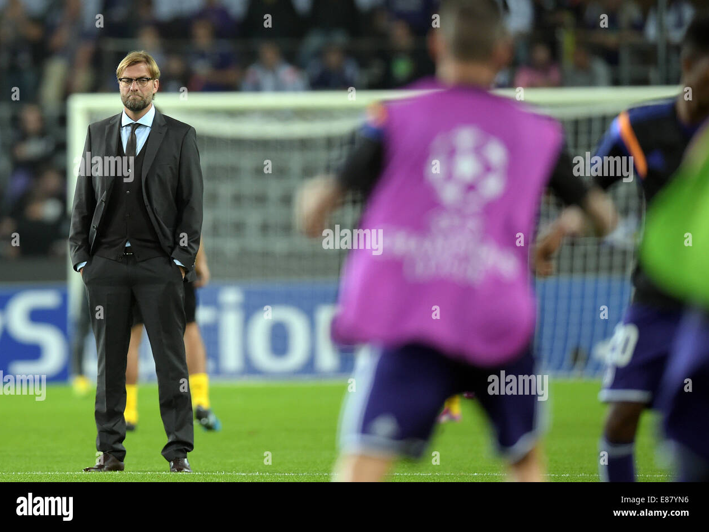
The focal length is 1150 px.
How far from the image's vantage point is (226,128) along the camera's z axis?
13.2 meters

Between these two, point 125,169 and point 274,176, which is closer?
point 125,169

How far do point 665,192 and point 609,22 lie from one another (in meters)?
12.2

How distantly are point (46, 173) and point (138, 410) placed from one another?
17.4 ft

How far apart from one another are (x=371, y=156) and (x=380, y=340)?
1.60 feet

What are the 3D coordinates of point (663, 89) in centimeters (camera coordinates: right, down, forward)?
(331, -188, 1230)

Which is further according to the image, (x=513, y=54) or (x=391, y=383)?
(x=513, y=54)

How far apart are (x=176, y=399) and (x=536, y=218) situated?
10.4ft

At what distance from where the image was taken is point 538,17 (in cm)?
1584

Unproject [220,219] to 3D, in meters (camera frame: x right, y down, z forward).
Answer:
(-1.63, -0.57, 13.99)

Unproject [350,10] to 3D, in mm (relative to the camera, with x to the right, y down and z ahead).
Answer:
(-57, -3702, 16641)

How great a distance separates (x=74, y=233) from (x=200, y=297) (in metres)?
7.03

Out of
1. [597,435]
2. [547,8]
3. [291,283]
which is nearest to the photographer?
[597,435]

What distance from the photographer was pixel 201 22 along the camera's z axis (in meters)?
16.2

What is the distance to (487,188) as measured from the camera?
10.0 ft

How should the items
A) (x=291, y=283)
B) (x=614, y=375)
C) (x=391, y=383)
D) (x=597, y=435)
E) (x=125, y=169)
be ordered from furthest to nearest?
(x=291, y=283) > (x=597, y=435) > (x=125, y=169) > (x=614, y=375) > (x=391, y=383)

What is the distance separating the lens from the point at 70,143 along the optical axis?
14.1m

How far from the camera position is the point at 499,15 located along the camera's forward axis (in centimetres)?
320

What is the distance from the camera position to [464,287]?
9.89ft

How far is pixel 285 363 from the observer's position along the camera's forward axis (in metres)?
13.0

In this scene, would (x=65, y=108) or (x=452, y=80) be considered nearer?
(x=452, y=80)

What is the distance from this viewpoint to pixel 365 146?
305 centimetres
